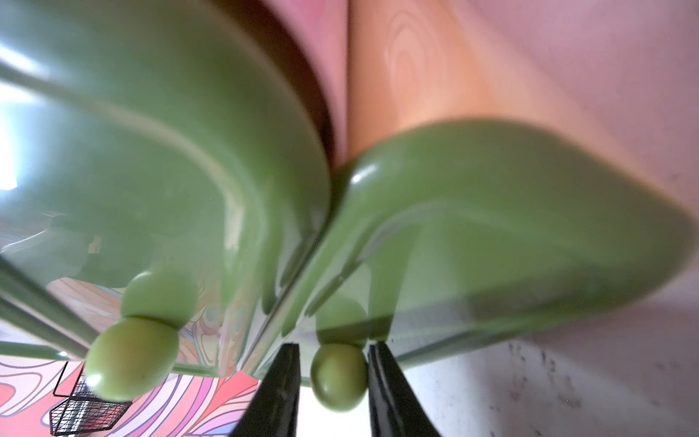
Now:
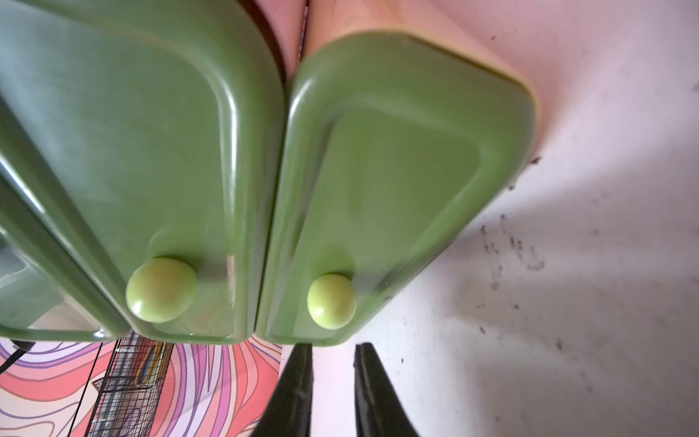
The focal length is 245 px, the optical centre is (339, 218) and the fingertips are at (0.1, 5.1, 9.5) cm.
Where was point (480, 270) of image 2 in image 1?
[499, 368]
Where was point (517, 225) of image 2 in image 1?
[554, 344]
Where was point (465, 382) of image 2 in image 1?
out of view
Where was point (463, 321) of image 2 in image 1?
[471, 412]
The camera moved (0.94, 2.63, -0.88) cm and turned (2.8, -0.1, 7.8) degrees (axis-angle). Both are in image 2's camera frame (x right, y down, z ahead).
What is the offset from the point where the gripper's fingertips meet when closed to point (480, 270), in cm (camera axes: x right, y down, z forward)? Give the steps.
Same point in image 1: (499, 368)
Lens distortion: small
Without the rotation = (499, 368) rotated by (-2.8, 0.1, -7.8) degrees = (525, 361)
Disparity in y = 361 - 270 = 91 px
Pixels from centre = 361 - 218 = 143 px
Depth = (focal length × move down - pixels from centre × move ahead) / disparity = (245 × 2.63 - 143 × (-0.88)) / 91 = (644.35 - (-125.84)) / 91 = 770.19 / 91 = 8.5 cm
Right of the camera = (x - centre x) × depth / focal length = (480 - 339) × 8.5 / 245 = 4.9 cm
Down from the camera = (y - centre y) × depth / focal length = (270 - 218) × 8.5 / 245 = 1.8 cm
From the fingertips = (right, down, depth) - fingertips = (4.9, 1.8, 8.5) - (0.1, 5.1, 9.5) = (4.8, -3.3, -1.0) cm
Between the fingers? no
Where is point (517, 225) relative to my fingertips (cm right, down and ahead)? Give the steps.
Same point in image 1: (554, 344)
Lens distortion: small
Without the rotation = (554, 344) rotated by (-2.8, 0.1, -7.8) degrees = (576, 328)
Disparity in y = 328 - 225 = 103 px
Pixels from centre = 328 - 218 = 110 px
Depth = (focal length × move down - pixels from centre × move ahead) / disparity = (245 × 2.63 - 110 × (-0.88)) / 103 = (644.35 - (-96.8)) / 103 = 741.15 / 103 = 7.2 cm
Right of the camera = (x - centre x) × depth / focal length = (517 - 339) × 7.2 / 245 = 5.2 cm
Down from the camera = (y - centre y) × depth / focal length = (225 - 218) × 7.2 / 245 = 0.2 cm
From the fingertips = (right, down, depth) - fingertips = (5.2, 0.2, 7.2) - (0.1, 5.1, 9.5) = (5.1, -4.9, -2.3) cm
Between the fingers? no
